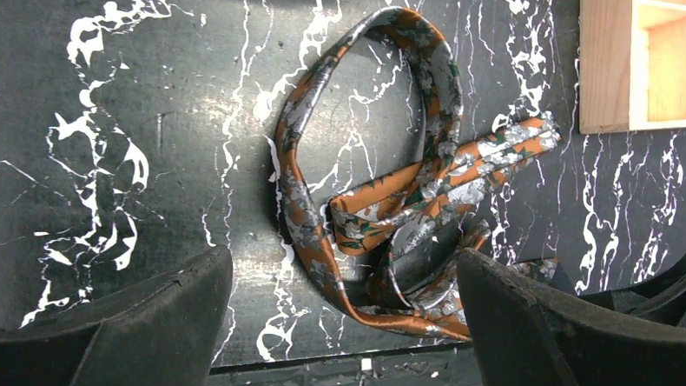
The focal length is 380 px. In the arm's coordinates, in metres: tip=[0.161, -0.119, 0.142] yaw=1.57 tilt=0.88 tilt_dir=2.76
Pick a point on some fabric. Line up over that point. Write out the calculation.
Fabric: pixel (413, 203)
Going straight down, the gripper lands at: (270, 222)
Error right in the picture: about 0.090 m
Error up in the picture: about 0.014 m
Picture right, in the arm's axes = (cos(yaw), sin(yaw)) = (cos(1.57), sin(1.57)) = (0.001, 1.000)
Picture up, in the arm's axes = (-sin(yaw), cos(yaw)) = (-1.000, 0.001)
Move = error right * picture right + error up * picture up = 0.090 * (0.001, 1.000) + 0.014 * (-1.000, 0.001) = (-0.014, 0.090) m
Goal = tip + move = (0.161, -0.119) + (-0.014, 0.090) = (0.147, -0.029) m
Distance to move = sqrt((-0.014)^2 + 0.090^2) = 0.091 m
Already lined up (within 0.02 m)? 0.091 >= 0.02, so no
